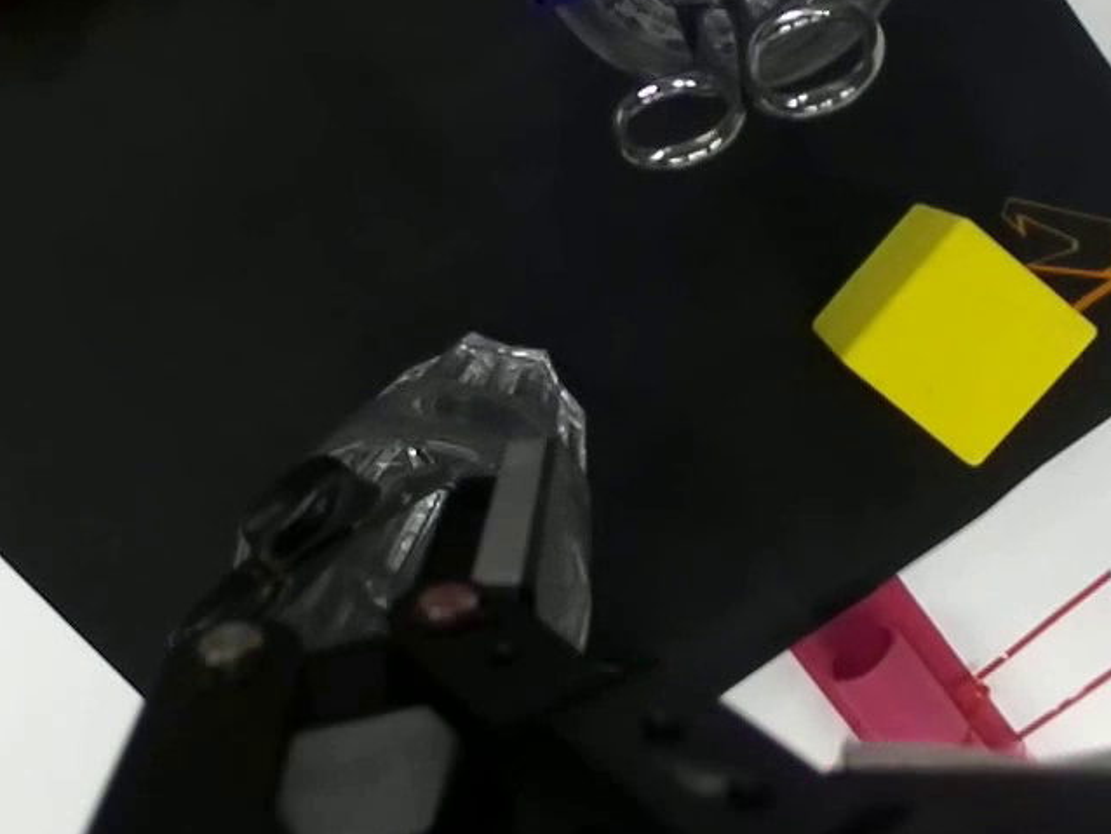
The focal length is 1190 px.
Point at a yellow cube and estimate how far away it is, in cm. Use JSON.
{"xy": [948, 326], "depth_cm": 31.5}
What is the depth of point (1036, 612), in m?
0.395
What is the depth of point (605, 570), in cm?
39.2
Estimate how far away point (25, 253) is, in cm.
36.7
